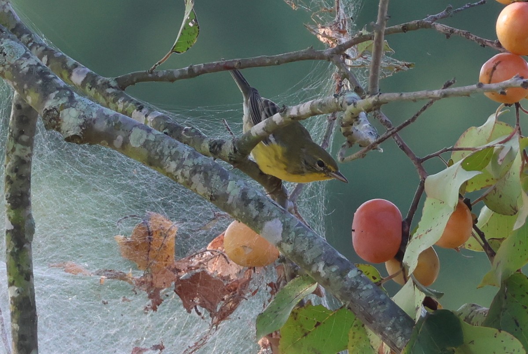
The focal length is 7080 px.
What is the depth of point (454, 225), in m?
3.89
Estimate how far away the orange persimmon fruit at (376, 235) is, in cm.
392.1
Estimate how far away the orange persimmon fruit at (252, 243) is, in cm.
397.3
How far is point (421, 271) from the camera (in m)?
3.91
